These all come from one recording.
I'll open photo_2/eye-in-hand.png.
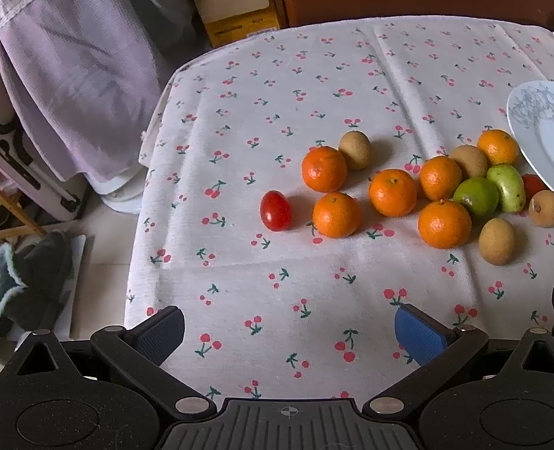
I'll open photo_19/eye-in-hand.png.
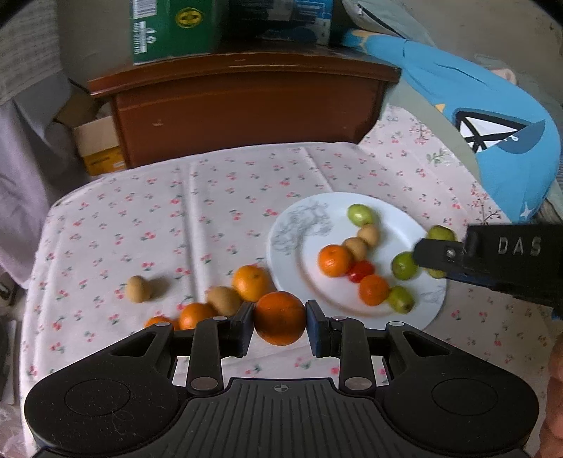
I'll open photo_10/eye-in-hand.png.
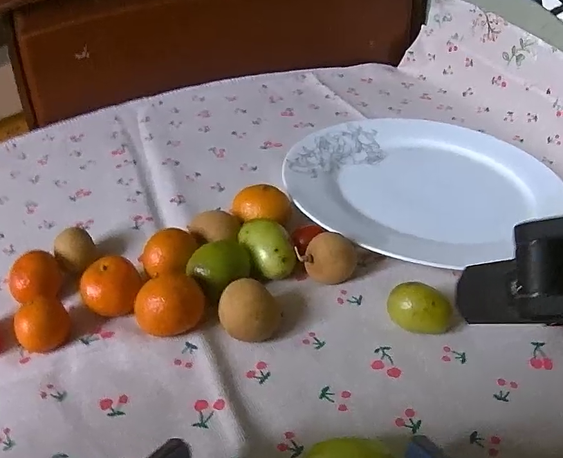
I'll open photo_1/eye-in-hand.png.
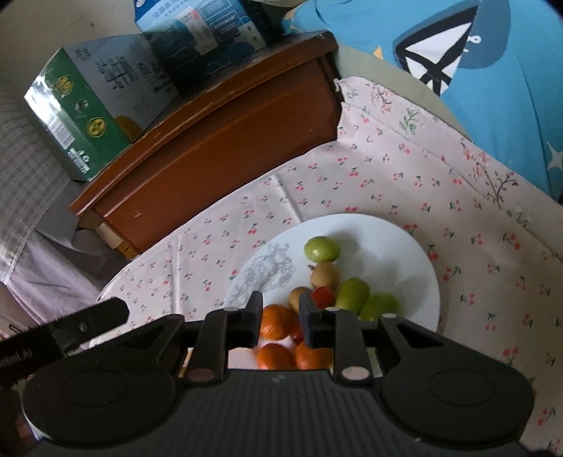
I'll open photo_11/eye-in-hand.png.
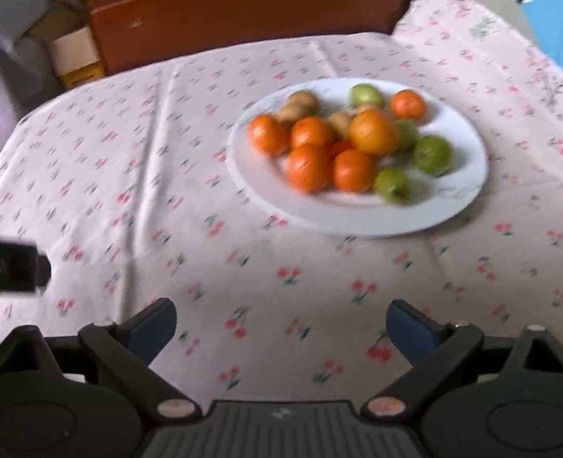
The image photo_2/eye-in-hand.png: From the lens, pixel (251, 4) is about 46.6 centimeters away.
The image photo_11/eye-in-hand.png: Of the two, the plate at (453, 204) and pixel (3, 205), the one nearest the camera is the plate at (453, 204).
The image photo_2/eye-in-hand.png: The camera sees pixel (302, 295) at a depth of 20.0 centimeters.
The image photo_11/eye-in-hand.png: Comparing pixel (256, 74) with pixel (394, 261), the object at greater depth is pixel (256, 74).
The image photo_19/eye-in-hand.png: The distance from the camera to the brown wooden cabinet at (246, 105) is 36.1 centimeters.
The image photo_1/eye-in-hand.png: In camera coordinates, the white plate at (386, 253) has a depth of 22.5 centimeters.
